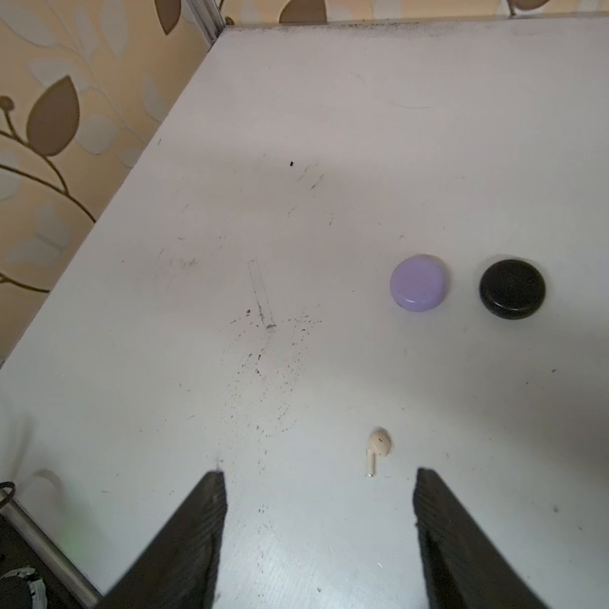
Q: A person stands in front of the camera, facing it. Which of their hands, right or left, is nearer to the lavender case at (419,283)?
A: Left
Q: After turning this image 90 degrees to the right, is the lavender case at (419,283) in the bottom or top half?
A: Bottom
